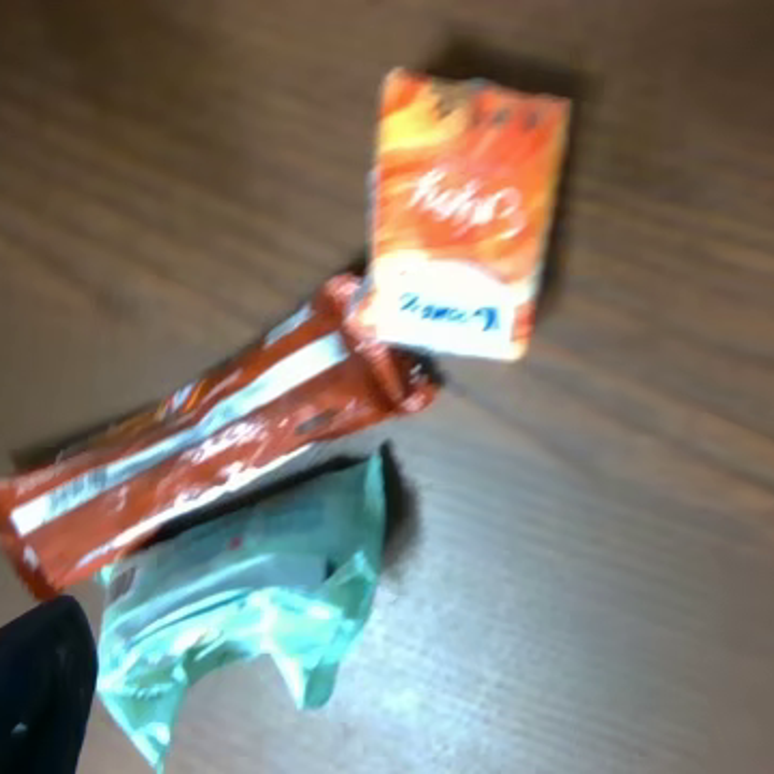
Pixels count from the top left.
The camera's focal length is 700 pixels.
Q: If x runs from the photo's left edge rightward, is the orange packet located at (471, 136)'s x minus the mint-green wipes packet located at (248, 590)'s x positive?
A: yes
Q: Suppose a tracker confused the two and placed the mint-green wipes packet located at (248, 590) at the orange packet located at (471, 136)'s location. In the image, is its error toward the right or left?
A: right
